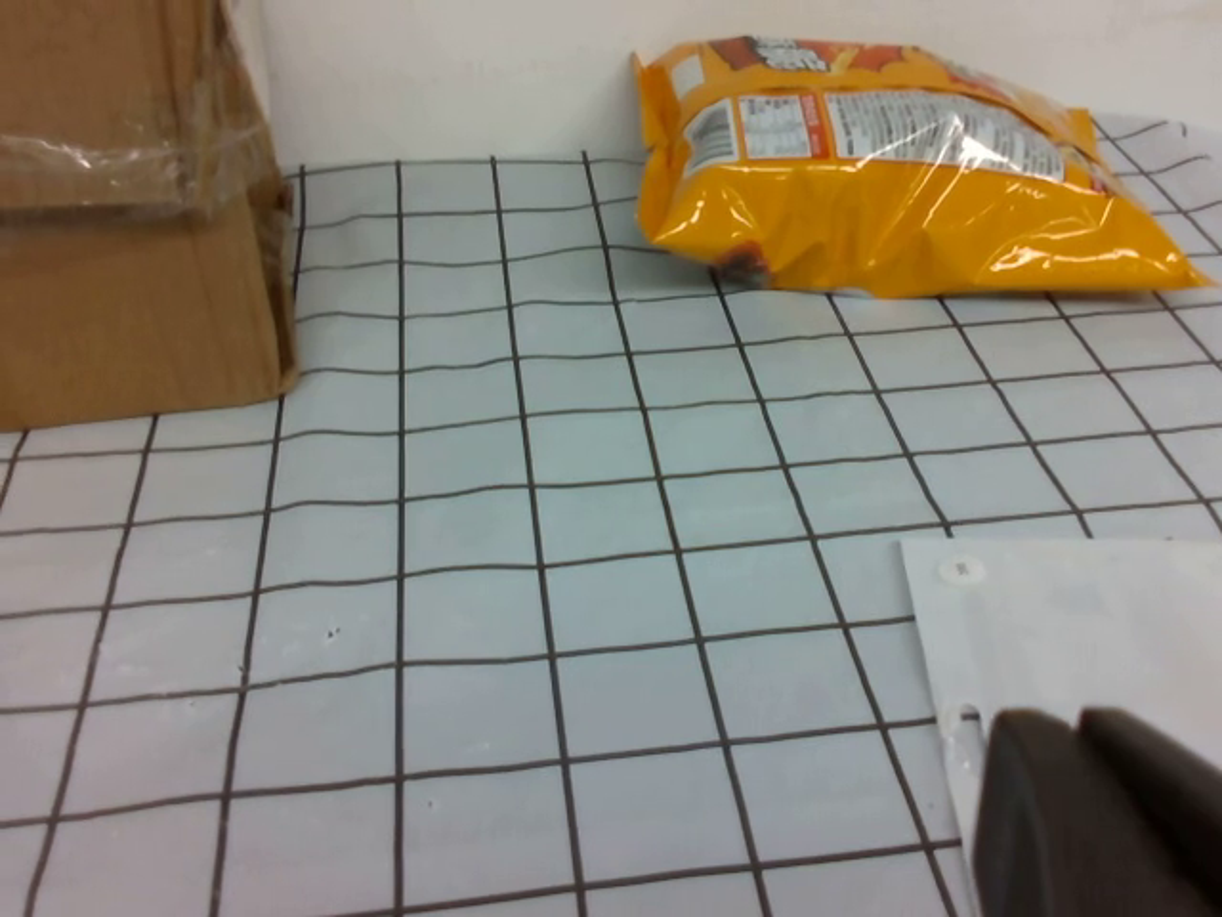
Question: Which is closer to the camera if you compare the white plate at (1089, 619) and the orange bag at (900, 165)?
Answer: The white plate.

